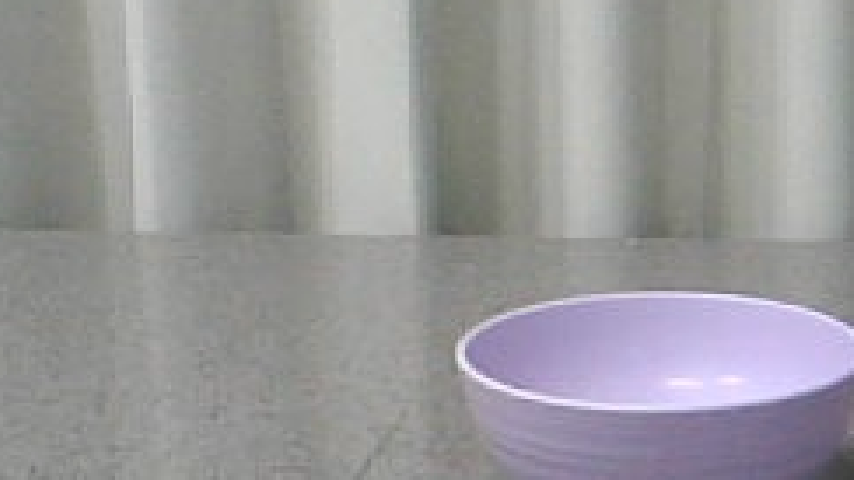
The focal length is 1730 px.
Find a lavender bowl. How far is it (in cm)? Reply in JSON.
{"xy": [652, 436], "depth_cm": 49.8}
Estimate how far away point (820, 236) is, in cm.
98.0
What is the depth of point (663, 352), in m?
0.617
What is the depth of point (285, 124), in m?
1.036
